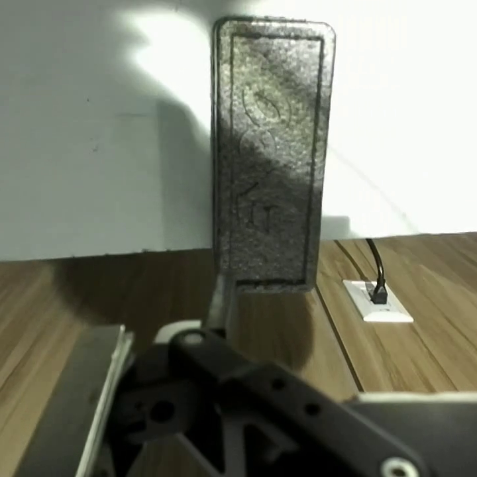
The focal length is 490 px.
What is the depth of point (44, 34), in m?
0.215
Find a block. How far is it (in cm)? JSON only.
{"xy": [271, 152], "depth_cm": 22.8}
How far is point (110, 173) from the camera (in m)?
0.239
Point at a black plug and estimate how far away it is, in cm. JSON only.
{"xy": [378, 295], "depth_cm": 82.8}
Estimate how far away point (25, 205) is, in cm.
24.0
